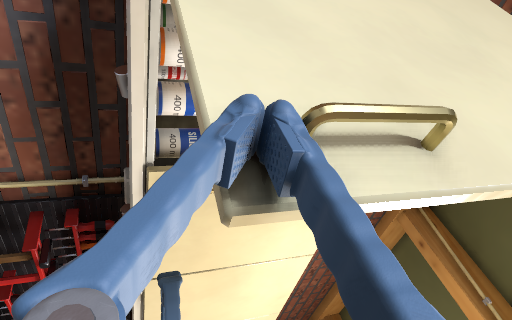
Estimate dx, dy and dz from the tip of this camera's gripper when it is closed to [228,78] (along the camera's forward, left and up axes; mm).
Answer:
(47, 20, 35)

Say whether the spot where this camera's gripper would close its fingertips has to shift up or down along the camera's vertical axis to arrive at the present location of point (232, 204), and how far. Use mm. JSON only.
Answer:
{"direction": "down", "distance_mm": 39}

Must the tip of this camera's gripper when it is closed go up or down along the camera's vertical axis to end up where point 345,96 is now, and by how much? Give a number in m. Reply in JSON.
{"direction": "up", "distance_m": 0.027}

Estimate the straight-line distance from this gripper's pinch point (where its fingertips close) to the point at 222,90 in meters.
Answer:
0.05

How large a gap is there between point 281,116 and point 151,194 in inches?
2.92

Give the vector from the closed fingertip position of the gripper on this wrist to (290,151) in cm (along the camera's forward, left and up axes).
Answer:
(-3.8, -1.2, -1.5)

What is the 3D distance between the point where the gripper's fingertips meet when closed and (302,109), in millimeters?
55

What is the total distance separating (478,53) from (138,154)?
547mm

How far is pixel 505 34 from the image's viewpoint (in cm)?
45.1

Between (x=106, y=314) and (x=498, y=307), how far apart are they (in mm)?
1568

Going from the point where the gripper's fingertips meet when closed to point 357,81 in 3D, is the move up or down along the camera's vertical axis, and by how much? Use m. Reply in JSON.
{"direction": "up", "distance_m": 0.042}

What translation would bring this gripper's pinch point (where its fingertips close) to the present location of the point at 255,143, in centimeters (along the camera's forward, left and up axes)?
(-0.7, 0.3, -1.0)

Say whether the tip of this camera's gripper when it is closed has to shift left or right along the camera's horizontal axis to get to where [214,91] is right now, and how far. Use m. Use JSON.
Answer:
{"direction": "left", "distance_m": 0.028}

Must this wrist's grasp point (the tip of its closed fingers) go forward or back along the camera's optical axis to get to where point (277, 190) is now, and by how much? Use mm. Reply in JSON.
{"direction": "back", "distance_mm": 27}

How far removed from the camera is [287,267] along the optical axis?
1117mm

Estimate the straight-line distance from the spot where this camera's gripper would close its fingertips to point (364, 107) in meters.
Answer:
0.06

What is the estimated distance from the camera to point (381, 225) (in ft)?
5.38

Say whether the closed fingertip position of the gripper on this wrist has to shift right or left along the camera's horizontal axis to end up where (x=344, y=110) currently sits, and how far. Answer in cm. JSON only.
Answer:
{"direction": "right", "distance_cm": 4.3}

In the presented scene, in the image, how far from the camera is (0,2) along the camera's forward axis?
2.062 feet

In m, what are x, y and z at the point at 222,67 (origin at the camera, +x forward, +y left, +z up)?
(0.230, 0.023, 0.062)
